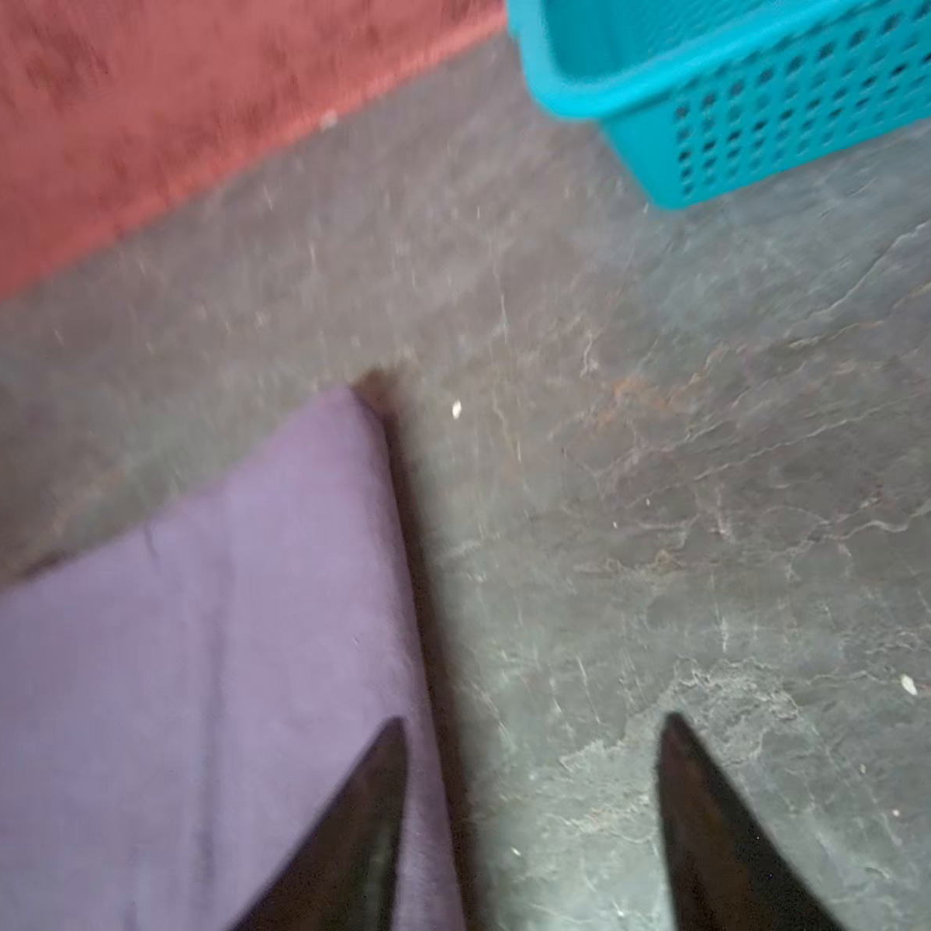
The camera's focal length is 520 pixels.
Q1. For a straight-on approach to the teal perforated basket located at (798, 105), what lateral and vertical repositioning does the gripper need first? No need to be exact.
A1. right 11 cm and up 11 cm

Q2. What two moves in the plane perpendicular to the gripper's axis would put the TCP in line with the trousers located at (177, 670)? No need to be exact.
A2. left 21 cm and down 15 cm

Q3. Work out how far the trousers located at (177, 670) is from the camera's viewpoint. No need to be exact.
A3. approximately 31 cm

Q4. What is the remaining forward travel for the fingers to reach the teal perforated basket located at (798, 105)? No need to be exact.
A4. approximately 20 cm

